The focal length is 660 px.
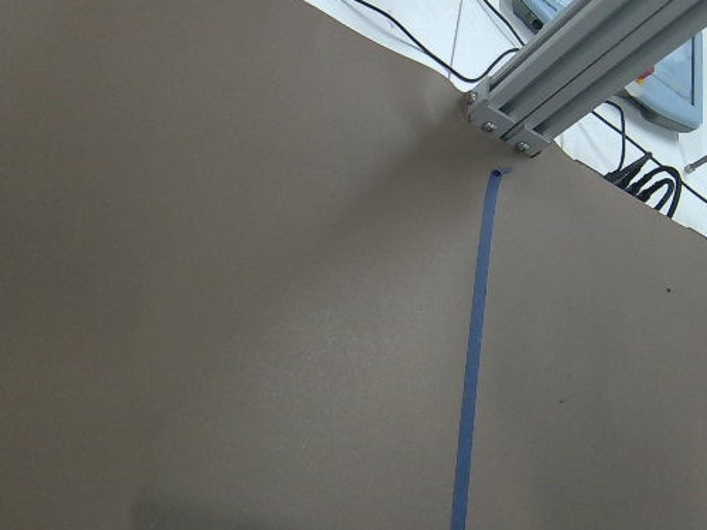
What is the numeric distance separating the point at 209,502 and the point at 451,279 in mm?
210

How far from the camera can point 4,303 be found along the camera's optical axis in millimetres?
294

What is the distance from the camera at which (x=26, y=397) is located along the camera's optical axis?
283 mm

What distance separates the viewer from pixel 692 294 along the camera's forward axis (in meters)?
0.561

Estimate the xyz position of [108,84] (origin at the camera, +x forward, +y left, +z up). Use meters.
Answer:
(0.364, 0.137, 0.101)

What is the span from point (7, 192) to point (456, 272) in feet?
0.882

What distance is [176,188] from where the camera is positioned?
1.179ft

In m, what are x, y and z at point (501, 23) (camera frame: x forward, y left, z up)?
(0.770, -0.171, 0.280)

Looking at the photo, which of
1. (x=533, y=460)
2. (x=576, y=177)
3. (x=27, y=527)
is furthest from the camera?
(x=576, y=177)

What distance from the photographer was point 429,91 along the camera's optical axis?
493 millimetres

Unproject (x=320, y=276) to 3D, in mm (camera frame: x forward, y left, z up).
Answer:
(384, 19, -7)

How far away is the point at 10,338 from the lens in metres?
0.289

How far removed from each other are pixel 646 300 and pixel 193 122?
374 mm

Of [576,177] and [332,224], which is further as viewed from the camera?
[576,177]

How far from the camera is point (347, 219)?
0.410 meters

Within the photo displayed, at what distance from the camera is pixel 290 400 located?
1.128ft

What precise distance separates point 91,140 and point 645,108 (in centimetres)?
73.9

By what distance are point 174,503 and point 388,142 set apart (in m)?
0.271

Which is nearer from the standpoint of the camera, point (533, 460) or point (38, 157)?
point (38, 157)

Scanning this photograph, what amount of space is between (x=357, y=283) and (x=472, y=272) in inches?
3.69

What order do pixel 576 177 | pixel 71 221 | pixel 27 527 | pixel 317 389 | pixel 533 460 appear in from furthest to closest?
pixel 576 177 > pixel 533 460 > pixel 317 389 > pixel 71 221 > pixel 27 527

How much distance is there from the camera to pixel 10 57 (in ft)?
1.121

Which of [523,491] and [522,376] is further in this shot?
[522,376]
